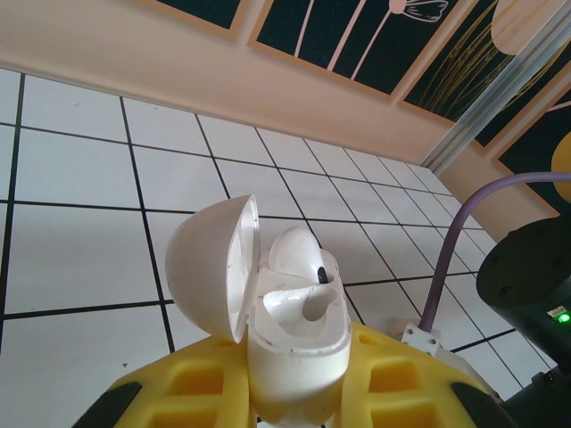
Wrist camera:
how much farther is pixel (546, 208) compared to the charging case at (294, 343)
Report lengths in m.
0.657 m.
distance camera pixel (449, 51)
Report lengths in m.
0.662 m.
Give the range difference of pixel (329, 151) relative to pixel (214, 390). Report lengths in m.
0.567 m.
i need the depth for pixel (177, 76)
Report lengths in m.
0.499 m.
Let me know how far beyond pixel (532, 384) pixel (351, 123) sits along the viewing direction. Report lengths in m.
0.490 m.
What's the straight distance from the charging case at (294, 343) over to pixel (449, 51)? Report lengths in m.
0.752 m.
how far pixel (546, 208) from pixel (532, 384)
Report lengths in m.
0.655 m.
